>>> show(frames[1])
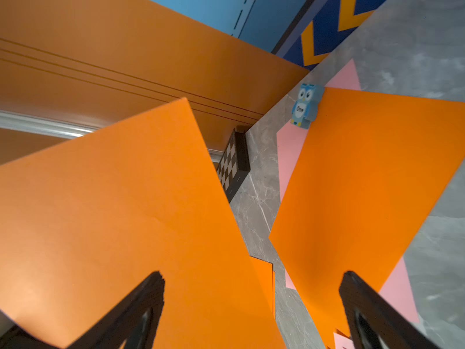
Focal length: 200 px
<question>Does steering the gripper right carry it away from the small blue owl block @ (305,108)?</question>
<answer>no</answer>
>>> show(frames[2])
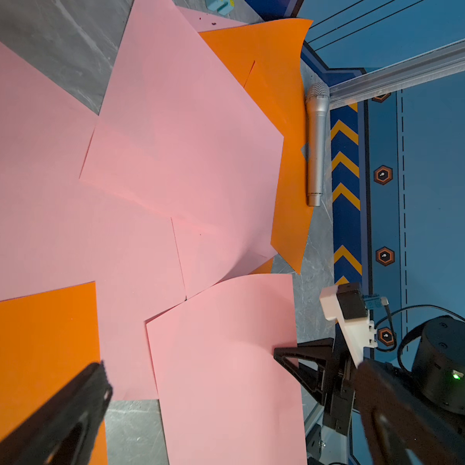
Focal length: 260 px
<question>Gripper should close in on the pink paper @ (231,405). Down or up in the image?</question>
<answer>down</answer>
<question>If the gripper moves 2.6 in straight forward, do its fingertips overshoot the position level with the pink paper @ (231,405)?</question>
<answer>no</answer>
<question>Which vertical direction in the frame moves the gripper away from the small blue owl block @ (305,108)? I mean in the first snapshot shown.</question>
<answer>down</answer>
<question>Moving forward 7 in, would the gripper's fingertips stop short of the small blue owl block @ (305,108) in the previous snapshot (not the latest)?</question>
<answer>yes</answer>
